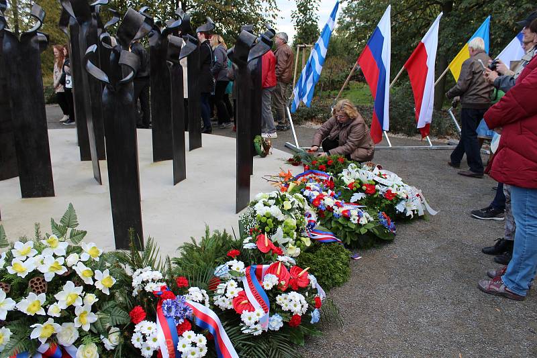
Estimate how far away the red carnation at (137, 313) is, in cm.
232.4
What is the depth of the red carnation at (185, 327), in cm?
236.9
